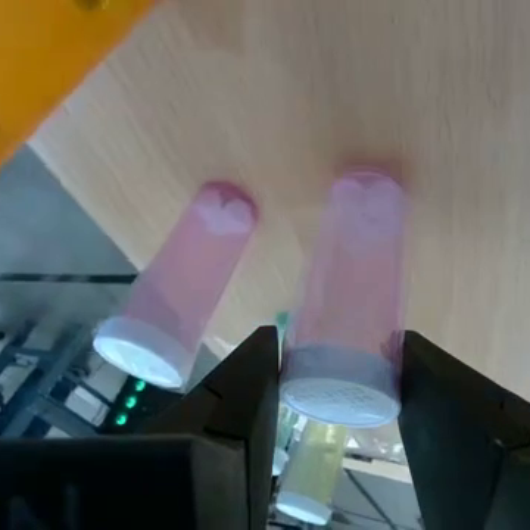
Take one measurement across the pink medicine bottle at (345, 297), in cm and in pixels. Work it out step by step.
Physical span ≈ 2.1 cm
Endpoints: (302, 295), (400, 301)
Span in pixels = √((400 − 302)² + (301 − 295)²) = 98 px
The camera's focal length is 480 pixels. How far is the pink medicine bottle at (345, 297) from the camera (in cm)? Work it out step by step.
Distance = focal length × physical span / span in pixels = 480 × 2.1 / 98 = 10.3 cm
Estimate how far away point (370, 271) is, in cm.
10.5
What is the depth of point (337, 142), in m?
0.13
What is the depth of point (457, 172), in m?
0.12
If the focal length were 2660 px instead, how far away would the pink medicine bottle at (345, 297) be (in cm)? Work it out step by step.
Distance = focal length × physical span / span in pixels = 2660 × 2.1 / 98 = 57.0 cm
